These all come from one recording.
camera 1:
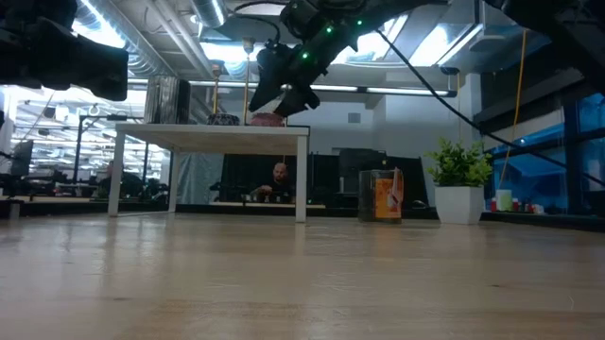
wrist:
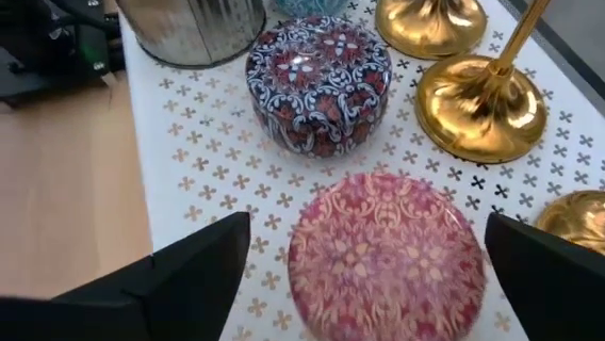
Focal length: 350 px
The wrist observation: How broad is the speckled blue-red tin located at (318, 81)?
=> 2.3 in
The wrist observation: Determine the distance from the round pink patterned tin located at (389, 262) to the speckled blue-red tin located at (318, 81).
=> 3.1 in
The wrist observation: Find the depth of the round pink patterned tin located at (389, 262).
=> 3.7 in
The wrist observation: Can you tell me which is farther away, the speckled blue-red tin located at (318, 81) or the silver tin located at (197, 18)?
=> the silver tin
